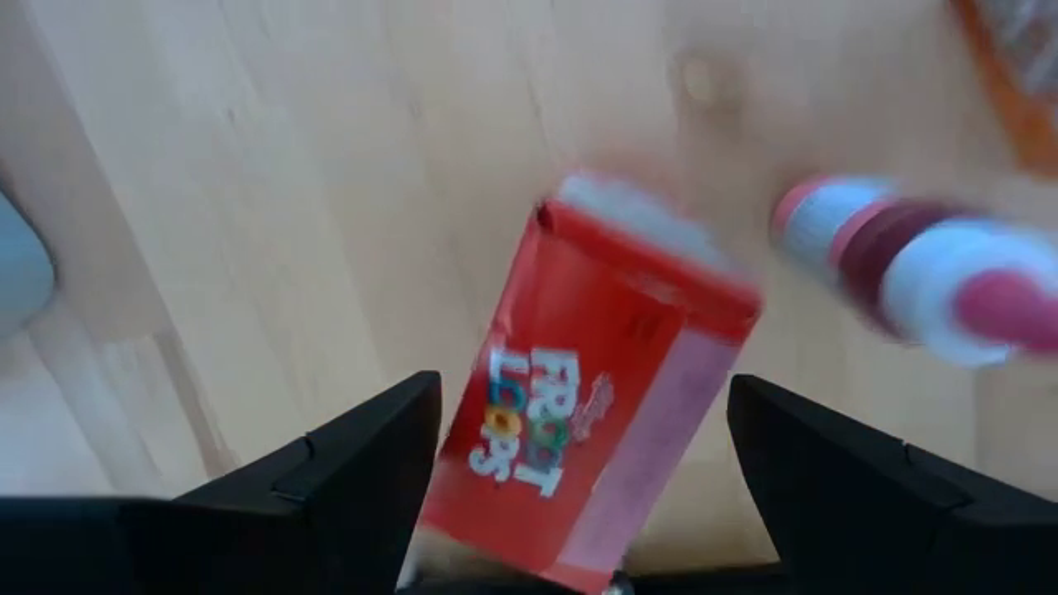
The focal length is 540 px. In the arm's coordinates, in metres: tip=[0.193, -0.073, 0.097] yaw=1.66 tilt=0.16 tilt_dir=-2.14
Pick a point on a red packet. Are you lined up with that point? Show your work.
Red packet: at (630, 308)
Spot straight below the gripper: (583, 395)
Gap right in the image ≈ 0.008 m
Gap up in the image ≈ 0.022 m
Image right, in the arm's axes = (cos(yaw), sin(yaw)) = (cos(1.66), sin(1.66)) = (-0.089, 0.996)
Image up, in the arm's axes = (-sin(yaw), cos(yaw)) = (-0.996, -0.089)
Move = gap right · image right + gap up · image up = 0.008 · (-0.089, 0.996) + 0.022 · (-0.996, -0.089) = (-0.023, 0.006) m
Goal = tip + move = (0.193, -0.073) + (-0.023, 0.006) = (0.170, -0.067) m
Length of the move = √((-0.023)² + 0.006²) = 0.024 m
Lined up (within 0.02 m)? 0.024 ≥ 0.02, so no
